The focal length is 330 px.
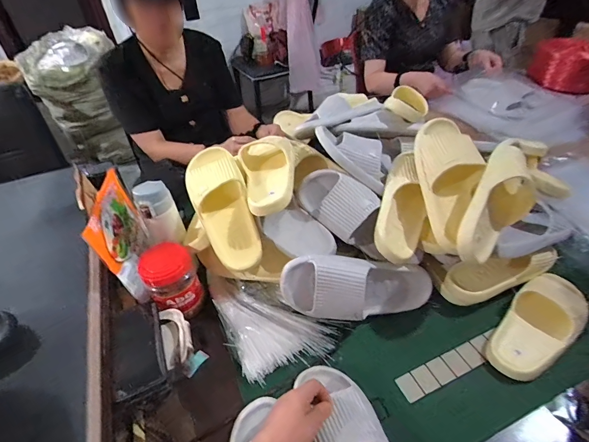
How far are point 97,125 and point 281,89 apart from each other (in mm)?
1282

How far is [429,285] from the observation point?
2.014 ft

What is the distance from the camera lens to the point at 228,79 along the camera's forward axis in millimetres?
1165

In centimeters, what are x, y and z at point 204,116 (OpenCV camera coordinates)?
(-31.0, -36.1, 115.1)

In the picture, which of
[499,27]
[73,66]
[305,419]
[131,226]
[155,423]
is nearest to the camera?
[305,419]

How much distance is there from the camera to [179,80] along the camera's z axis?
1.085 m

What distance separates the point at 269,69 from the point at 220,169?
1.997m

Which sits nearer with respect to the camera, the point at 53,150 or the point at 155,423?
the point at 155,423

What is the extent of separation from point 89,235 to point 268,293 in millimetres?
324

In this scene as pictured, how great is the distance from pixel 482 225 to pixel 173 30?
103.6 centimetres

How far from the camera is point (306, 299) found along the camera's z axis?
22.66 inches

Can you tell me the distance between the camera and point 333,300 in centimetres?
55.6

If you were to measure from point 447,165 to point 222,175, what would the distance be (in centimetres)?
40.3

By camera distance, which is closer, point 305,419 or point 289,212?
point 305,419

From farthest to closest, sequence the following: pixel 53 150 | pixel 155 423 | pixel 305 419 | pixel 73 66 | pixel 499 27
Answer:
1. pixel 73 66
2. pixel 499 27
3. pixel 53 150
4. pixel 155 423
5. pixel 305 419

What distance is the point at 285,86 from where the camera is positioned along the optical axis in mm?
2510

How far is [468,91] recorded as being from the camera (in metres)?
1.163

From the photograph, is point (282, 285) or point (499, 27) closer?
point (282, 285)

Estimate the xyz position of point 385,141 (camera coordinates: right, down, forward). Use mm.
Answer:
(208, -181, 764)

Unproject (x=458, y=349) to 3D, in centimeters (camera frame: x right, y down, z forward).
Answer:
(27.9, 21.8, 56.7)

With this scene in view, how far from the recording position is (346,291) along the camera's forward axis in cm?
54.7

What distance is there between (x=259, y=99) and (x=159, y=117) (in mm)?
1447

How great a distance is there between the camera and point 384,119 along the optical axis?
72.1 centimetres
